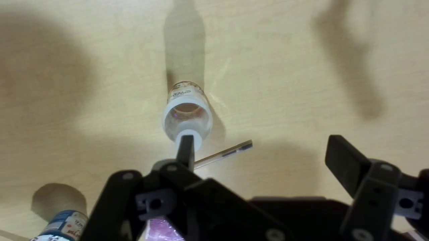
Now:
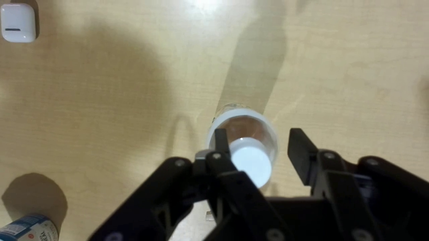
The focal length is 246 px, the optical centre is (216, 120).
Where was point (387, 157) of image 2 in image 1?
[302, 84]
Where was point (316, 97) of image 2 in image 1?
[239, 57]
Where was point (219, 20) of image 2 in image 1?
[142, 19]
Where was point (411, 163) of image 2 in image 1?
[320, 82]
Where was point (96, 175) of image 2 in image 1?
[96, 168]
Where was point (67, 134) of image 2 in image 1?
[59, 147]
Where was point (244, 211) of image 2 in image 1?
on the gripper
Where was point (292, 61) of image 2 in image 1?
[212, 34]
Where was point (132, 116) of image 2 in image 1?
[104, 117]
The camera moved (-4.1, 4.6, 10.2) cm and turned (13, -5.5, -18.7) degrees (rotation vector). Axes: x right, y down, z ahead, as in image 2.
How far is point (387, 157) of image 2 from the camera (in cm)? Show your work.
Match in image 1: (302, 84)
Lens distortion: small
With the camera's turn undone = (302, 84) rotated by (-13, 5.5, 18.7) degrees = (328, 174)
Parallax in x = 328 - 387 = -59 px
Pixels from centre = 328 - 216 = 112 px
Depth = (focal length * move right - pixels from centre * move ahead) / parallax = (246 * (-4.1) - 112 * 10.2) / (-59) = (-1008.6 - 1142.4) / (-59) = -2151 / (-59) = 36.5 cm
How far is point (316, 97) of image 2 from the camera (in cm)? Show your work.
Match in image 1: (239, 57)
Lens distortion: small
With the camera's turn undone = (239, 57) rotated by (-13, 5.5, 18.7) degrees = (272, 127)
Parallax in x = 272 - 316 = -44 px
Pixels from centre = 272 - 216 = 56 px
Depth = (focal length * move right - pixels from centre * move ahead) / parallax = (246 * (-4.1) - 56 * 10.2) / (-44) = (-1008.6 - 571.2) / (-44) = -1579.8 / (-44) = 35.9 cm
